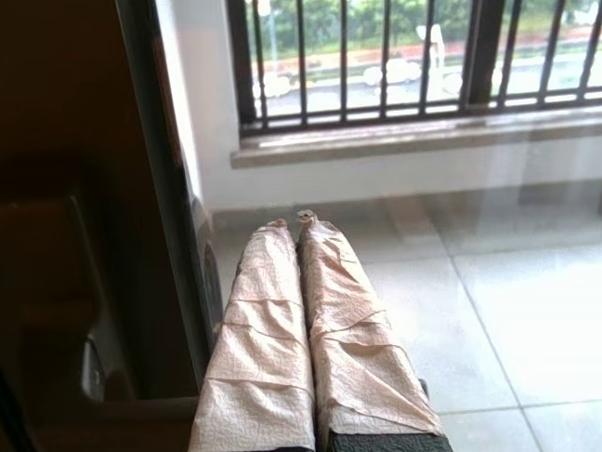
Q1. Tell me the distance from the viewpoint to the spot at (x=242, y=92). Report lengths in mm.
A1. approx. 2190 millimeters

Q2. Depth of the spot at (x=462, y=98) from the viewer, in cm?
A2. approx. 235.0 centimeters

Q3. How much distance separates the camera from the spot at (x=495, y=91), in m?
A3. approx. 2.334 meters

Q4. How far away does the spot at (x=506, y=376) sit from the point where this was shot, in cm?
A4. approx. 159.6 centimeters

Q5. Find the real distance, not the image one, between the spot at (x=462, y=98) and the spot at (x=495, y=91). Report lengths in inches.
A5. approx. 4.6 inches

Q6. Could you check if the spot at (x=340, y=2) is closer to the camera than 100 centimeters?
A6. nope

